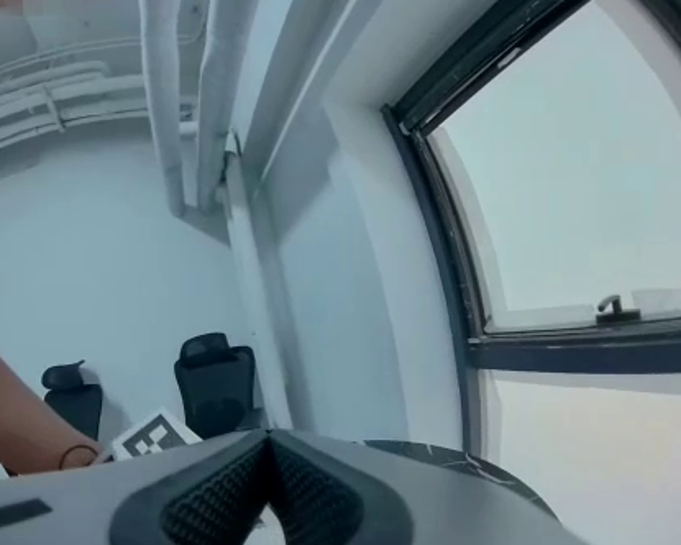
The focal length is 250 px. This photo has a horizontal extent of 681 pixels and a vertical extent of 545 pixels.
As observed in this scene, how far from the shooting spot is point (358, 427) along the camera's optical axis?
830mm

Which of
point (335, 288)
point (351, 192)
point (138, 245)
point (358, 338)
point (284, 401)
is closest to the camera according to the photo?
point (351, 192)

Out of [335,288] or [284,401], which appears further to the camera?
[284,401]

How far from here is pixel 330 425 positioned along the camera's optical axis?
1.02 m

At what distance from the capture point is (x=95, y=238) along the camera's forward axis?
1075mm

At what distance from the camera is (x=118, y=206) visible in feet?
3.92

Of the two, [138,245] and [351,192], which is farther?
[138,245]

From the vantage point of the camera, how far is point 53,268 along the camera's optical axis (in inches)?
34.68

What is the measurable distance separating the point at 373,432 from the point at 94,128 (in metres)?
2.56

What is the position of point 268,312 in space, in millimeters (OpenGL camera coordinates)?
(-332, -186, -1109)

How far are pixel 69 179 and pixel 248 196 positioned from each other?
51.51 inches

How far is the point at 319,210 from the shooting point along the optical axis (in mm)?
921

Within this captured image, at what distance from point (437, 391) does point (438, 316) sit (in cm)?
22.6

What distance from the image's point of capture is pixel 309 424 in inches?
48.18

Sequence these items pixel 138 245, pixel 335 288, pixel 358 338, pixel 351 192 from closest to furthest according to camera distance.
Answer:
pixel 351 192, pixel 358 338, pixel 335 288, pixel 138 245

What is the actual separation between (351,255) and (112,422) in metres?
1.64

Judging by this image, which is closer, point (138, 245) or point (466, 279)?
point (466, 279)

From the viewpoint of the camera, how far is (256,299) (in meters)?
1.09

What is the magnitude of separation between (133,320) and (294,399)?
1066 millimetres

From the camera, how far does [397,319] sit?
0.67 m

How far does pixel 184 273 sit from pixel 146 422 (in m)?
1.45

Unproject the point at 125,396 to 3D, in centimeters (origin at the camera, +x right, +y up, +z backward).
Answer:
(-122.5, -71.3, -97.9)

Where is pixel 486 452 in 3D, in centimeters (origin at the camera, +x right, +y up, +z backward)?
(55.8, -60.1, -72.9)
